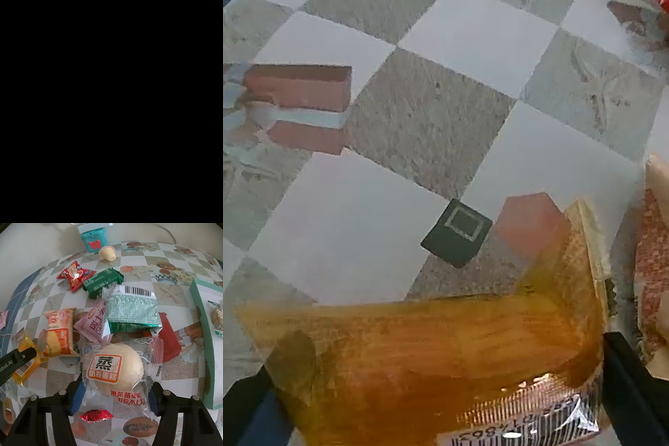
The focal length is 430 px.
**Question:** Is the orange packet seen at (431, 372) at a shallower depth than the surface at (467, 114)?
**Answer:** Yes

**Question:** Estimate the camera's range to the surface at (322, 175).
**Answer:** 17.6 cm

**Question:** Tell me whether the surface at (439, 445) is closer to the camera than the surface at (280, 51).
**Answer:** Yes

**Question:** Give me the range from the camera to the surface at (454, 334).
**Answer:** 10.1 cm

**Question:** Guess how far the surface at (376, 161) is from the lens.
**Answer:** 17.9 cm

